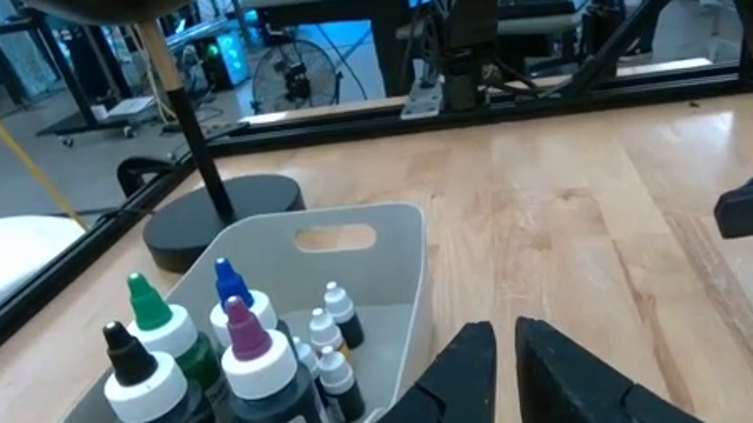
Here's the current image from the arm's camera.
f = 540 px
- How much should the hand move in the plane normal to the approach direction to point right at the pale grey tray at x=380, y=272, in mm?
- left 59 mm, then down 95 mm
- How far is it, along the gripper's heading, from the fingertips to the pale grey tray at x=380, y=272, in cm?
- approx. 25.2 cm
